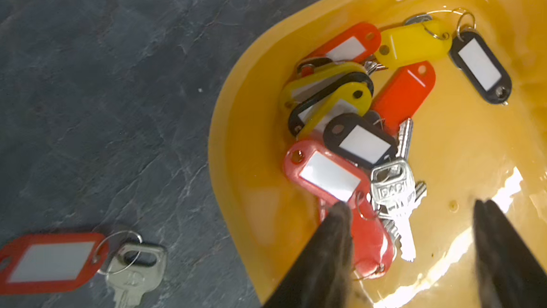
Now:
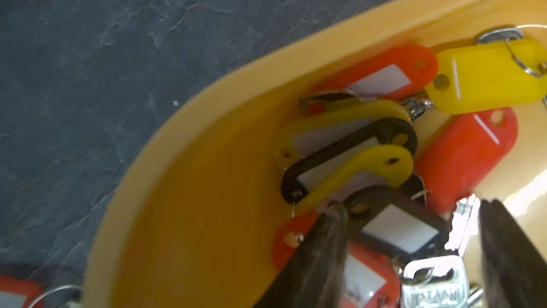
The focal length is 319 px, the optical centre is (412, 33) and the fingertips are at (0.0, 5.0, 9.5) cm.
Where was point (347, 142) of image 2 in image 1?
[328, 90]
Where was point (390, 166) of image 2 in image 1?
[356, 99]
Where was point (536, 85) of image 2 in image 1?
[441, 45]
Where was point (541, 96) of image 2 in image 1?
[445, 51]
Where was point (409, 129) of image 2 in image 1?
[367, 78]
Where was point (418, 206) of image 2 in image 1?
[377, 128]
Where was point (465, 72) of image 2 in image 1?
[398, 42]
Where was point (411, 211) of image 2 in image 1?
[371, 131]
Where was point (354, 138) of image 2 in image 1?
[332, 87]
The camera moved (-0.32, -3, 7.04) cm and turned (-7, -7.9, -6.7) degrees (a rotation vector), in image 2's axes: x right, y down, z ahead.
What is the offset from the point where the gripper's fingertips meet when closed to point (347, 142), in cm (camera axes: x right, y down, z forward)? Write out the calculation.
Match in image 1: (328, 90)
Lens distortion: small
Corrected for the turn = (328, 90) rotated by (7, 7.9, 6.7) degrees = (371, 42)
Shift in y = 42 - 142 = -100 px
Pixels from centre = 42 - 33 = 9 px
Depth = (focal length × move down - pixels from centre × move ahead) / shift = (319 × (-3) - 9 × 7.04) / (-100) = (-957 - 63.36) / (-100) = -1020.36 / (-100) = 10.2 cm
Right of the camera ≈ -2.1 cm
Down from the camera ≈ 3.3 cm
Offset = (right, down, depth) - fingertips = (-2.1, 3.3, 10.2) - (0.0, 5.0, 9.5) = (-2.1, -1.7, 0.7) cm
Between the fingers? maybe
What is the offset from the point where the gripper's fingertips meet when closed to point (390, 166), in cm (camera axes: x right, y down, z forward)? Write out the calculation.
Match in image 1: (356, 99)
Lens distortion: small
Corrected for the turn = (356, 99) rotated by (7, 7.9, 6.7) degrees = (396, 54)
Shift in y = 54 - 166 = -112 px
Pixels from centre = 54 - 33 = 21 px
Depth = (focal length × move down - pixels from centre × move ahead) / shift = (319 × (-3) - 21 × 7.04) / (-112) = (-957 - 147.84) / (-112) = -1104.84 / (-112) = 9.9 cm
Right of the camera ≈ -0.7 cm
Down from the camera ≈ 3.8 cm
Offset = (right, down, depth) - fingertips = (-0.7, 3.8, 9.9) - (0.0, 5.0, 9.5) = (-0.7, -1.2, 0.4) cm
Between the fingers? maybe
